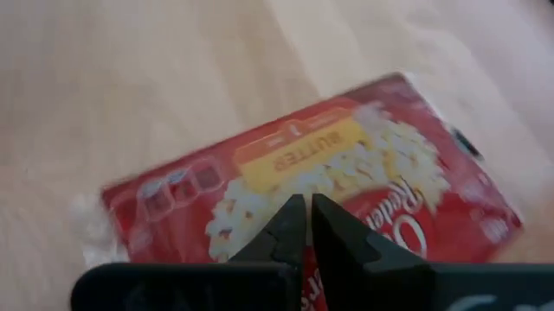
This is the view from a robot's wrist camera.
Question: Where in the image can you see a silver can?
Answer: Not visible

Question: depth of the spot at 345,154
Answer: 12.3 centimetres

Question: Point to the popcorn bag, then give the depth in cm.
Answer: 320,180, 11.5 centimetres

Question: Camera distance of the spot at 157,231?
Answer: 9.7 centimetres

